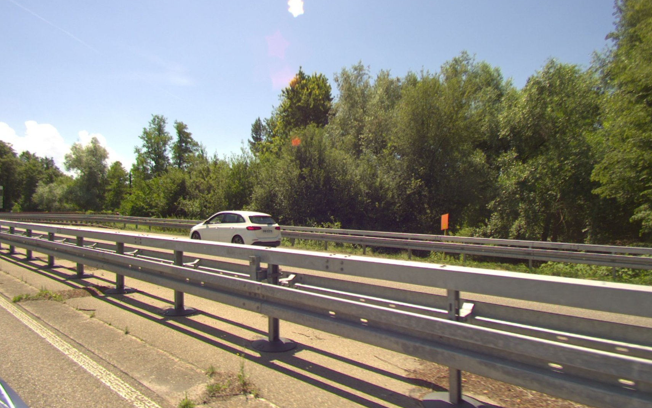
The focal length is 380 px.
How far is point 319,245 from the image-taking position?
1274 cm

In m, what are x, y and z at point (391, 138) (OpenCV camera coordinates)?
(4.41, -4.25, 25.87)

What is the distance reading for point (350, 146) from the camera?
2851 centimetres

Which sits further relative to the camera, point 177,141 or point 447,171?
point 177,141

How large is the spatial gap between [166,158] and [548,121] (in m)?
53.9

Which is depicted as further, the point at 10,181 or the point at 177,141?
the point at 10,181

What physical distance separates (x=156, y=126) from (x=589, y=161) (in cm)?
5999

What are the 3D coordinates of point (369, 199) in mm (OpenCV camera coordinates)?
(2584, -262, 22973)

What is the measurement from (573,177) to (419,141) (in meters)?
8.56

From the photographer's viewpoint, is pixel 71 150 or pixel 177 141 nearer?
pixel 177 141

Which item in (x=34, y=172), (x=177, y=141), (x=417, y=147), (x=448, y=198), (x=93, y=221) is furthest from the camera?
(x=34, y=172)

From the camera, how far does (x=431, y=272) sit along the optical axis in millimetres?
11452

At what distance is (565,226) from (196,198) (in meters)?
28.0

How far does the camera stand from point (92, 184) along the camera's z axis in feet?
239

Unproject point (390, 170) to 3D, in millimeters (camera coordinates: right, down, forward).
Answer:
(4321, -2159, 25605)

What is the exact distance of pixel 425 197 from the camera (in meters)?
23.9

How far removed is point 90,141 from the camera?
7331cm

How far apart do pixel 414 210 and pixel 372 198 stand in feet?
12.3

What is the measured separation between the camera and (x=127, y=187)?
61.6 m

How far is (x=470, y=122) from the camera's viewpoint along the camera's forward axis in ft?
84.3

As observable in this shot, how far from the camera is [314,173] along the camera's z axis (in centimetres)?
2289

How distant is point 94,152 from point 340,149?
65665 mm

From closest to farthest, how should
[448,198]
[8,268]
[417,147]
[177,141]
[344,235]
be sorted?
[8,268] → [344,235] → [448,198] → [417,147] → [177,141]
